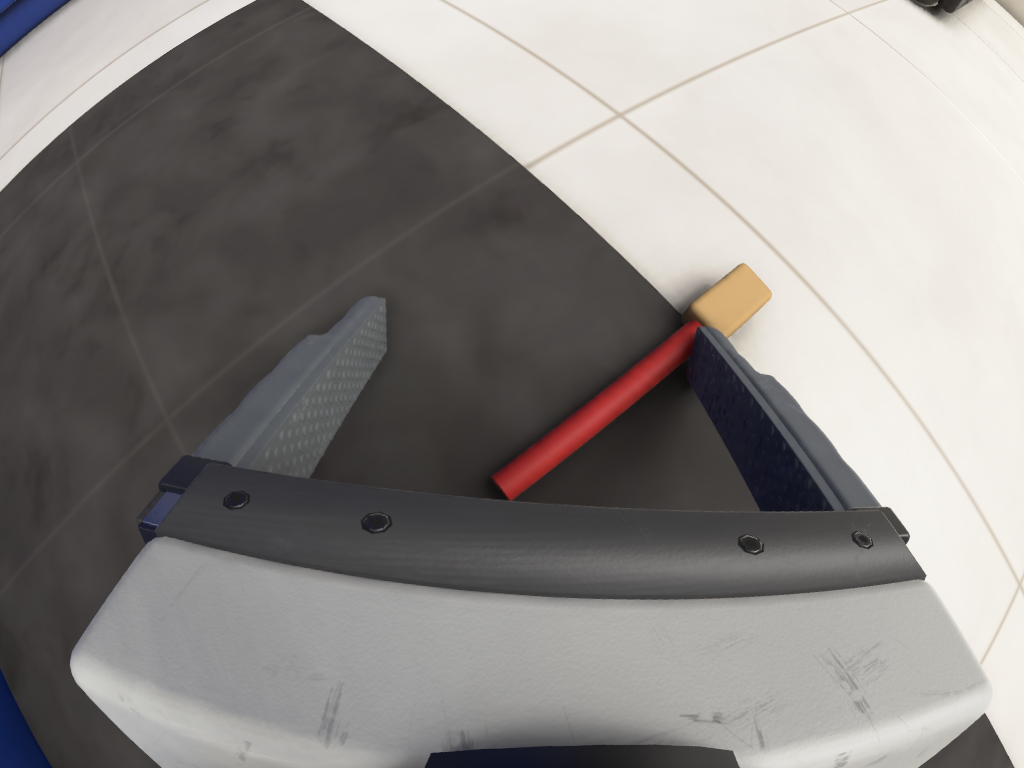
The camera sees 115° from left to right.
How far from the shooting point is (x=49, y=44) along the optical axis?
33.8 centimetres

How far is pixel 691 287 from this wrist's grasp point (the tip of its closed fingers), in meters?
0.089

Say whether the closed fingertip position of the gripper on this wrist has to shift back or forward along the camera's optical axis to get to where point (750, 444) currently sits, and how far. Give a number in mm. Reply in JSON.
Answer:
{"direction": "back", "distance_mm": 62}

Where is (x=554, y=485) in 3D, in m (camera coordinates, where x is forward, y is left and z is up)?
(0.200, -0.017, -0.041)

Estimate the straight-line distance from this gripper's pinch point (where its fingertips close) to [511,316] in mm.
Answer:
22

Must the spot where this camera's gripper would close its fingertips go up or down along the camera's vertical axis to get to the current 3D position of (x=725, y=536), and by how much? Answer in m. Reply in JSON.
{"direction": "down", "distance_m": 0.044}

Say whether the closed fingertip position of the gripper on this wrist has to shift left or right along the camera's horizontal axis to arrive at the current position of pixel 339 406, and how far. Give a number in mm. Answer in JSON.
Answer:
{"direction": "left", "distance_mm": 66}

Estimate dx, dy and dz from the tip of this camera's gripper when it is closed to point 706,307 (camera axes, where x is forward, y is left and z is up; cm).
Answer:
(0.0, -7.2, 1.4)

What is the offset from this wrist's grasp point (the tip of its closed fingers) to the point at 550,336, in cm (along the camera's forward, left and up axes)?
(1.3, -0.5, 0.1)

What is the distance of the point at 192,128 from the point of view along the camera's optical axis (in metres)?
0.260

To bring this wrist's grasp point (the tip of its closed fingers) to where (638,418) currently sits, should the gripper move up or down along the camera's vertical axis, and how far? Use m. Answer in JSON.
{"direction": "down", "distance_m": 0.034}

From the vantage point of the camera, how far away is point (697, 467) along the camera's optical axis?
0.204m

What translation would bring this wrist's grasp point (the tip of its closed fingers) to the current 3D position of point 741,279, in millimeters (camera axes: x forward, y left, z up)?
(6, -93, 28)

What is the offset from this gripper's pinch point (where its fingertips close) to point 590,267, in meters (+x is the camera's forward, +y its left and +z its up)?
(0.025, -0.025, 0.035)

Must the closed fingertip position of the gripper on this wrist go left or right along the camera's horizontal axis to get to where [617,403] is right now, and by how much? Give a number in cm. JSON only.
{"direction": "right", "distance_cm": 3.0}

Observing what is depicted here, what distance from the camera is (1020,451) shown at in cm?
21.8

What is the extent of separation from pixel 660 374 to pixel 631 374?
0.013 m

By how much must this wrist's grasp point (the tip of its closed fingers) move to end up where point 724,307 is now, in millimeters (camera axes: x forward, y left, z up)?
(1, -81, 14)

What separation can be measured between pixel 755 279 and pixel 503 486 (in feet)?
0.482
